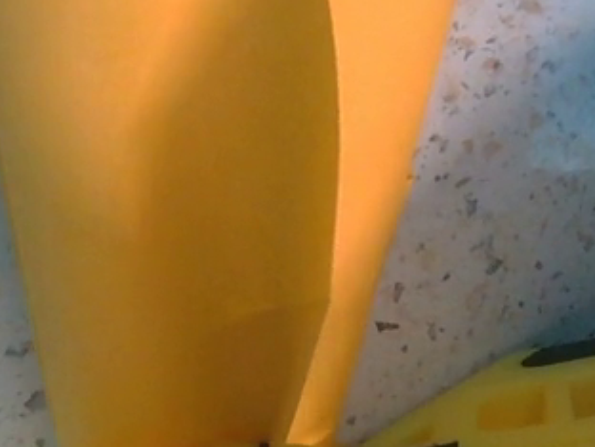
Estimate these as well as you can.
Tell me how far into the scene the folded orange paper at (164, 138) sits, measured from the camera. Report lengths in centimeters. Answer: The folded orange paper at (164, 138) sits about 8 cm away.
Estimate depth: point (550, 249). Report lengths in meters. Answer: It's 0.12 m away.
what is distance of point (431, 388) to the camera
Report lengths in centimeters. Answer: The camera is 12 cm from point (431, 388).
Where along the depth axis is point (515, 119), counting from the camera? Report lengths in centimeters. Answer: It's 11 cm away.
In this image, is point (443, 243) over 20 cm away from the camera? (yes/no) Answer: No
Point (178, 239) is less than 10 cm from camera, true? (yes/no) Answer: Yes
